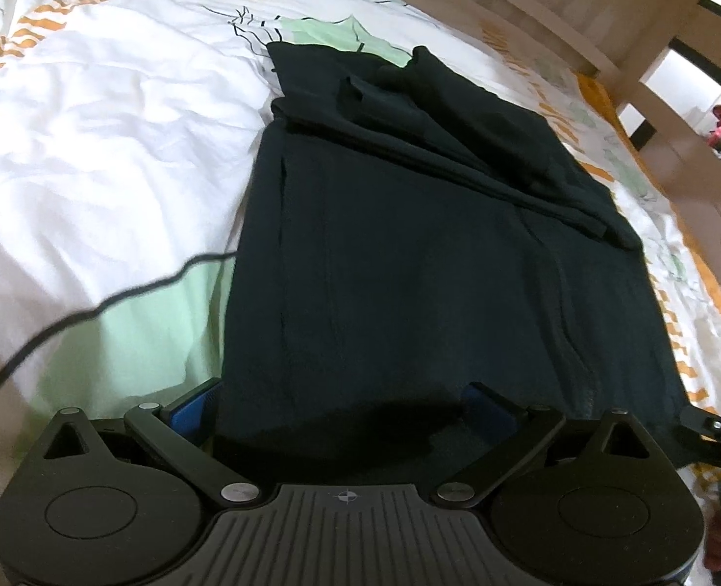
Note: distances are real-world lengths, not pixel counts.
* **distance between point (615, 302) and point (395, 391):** 25.3 centimeters.
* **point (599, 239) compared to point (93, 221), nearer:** Point (93, 221).
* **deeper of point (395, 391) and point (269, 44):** Point (269, 44).
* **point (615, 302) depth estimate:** 27.1 centimeters.
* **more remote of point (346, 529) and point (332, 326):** Point (332, 326).
